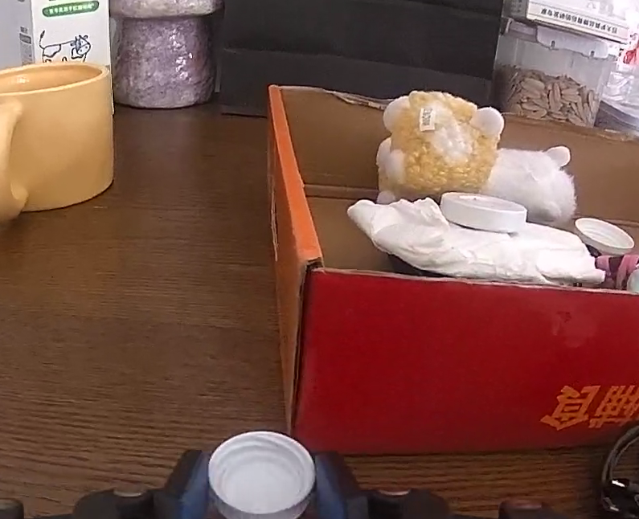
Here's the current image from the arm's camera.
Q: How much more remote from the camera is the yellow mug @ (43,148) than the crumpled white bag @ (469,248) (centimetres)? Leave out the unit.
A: 7.9
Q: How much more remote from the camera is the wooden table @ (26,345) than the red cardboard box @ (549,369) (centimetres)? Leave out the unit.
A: 4.7
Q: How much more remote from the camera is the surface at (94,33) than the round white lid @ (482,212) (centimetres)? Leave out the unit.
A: 22.6
